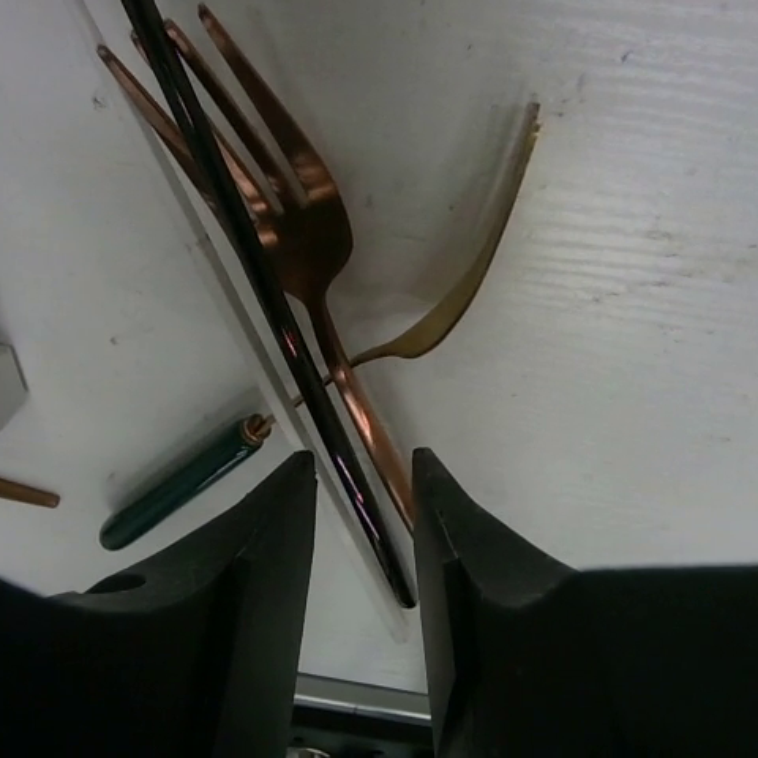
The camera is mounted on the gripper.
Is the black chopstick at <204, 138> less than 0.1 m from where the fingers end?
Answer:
yes
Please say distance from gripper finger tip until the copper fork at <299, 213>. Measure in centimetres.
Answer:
5.9 cm
